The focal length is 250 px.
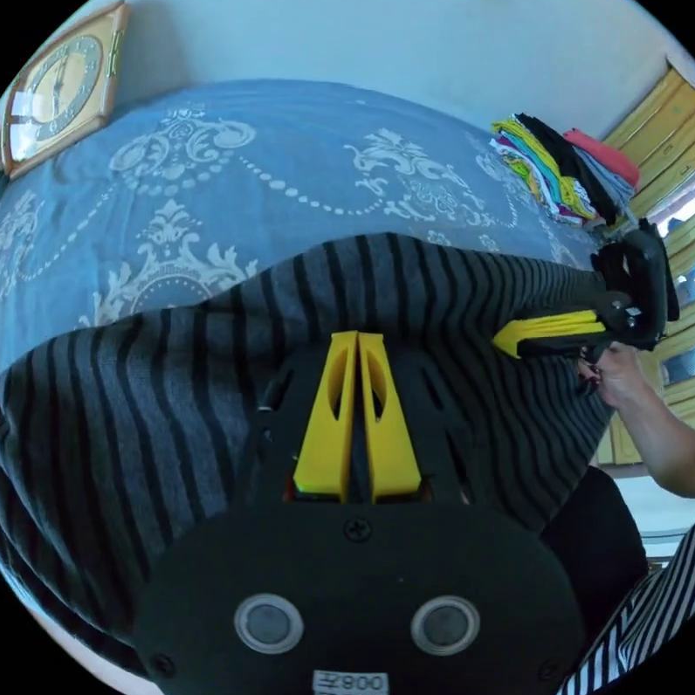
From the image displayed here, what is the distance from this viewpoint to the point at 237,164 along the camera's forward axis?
0.305 meters

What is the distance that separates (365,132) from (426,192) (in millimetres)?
216

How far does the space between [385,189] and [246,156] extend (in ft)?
0.801

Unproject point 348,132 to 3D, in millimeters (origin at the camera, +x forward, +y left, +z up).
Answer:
(403, 3, 458)

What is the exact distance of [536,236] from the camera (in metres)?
0.492

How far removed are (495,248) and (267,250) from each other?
1.365 ft

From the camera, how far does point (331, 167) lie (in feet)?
1.151

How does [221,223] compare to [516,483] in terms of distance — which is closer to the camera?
[516,483]

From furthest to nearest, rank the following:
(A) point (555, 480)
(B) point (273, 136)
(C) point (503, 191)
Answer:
(C) point (503, 191)
(B) point (273, 136)
(A) point (555, 480)

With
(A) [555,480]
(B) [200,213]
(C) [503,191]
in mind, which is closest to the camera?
(A) [555,480]

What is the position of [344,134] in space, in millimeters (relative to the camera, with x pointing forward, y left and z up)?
(396, 12, 440)

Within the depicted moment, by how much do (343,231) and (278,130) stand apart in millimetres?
298

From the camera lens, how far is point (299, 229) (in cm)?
29.5

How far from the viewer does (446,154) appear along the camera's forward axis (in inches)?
19.32

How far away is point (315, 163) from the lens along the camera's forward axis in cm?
34.4

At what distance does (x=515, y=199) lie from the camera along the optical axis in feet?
1.737

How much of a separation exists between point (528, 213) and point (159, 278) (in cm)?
85.4

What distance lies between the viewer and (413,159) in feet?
1.411

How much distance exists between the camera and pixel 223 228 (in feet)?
0.881

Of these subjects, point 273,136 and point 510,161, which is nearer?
point 273,136

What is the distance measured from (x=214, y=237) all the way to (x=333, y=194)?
0.187 m

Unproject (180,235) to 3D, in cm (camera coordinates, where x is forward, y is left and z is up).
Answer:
(25.0, 21.3, 14.0)
